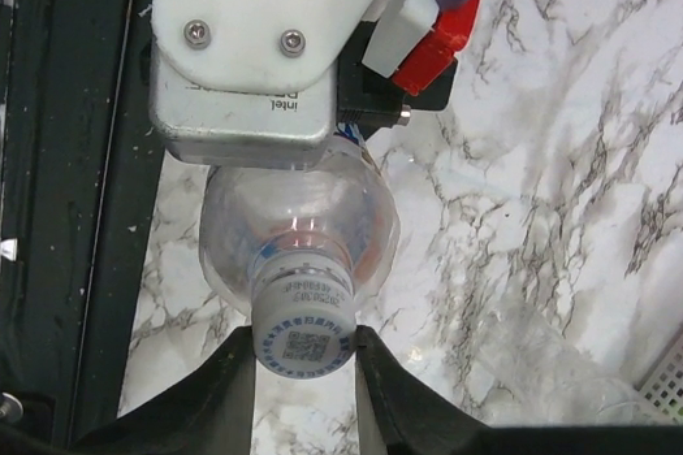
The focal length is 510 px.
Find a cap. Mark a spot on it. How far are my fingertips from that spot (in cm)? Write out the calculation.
Where the fingertips would meet: at (306, 336), depth ≈ 14.9 cm
Cap: at (302, 306), depth ≈ 13.0 cm
Forward = object depth - fingertip depth = 13.0 - 14.9 = -1.9 cm
Right of the fingertips ≈ 0.0 cm
Down from the fingertips ≈ -1.0 cm
Distance = √(forward² + right² + down²) = √((-1.9)² + 0.0² + (-1.0)²) = 2.1 cm
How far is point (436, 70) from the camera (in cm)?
10.1
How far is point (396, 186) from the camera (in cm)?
37.0
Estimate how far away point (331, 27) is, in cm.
10.9
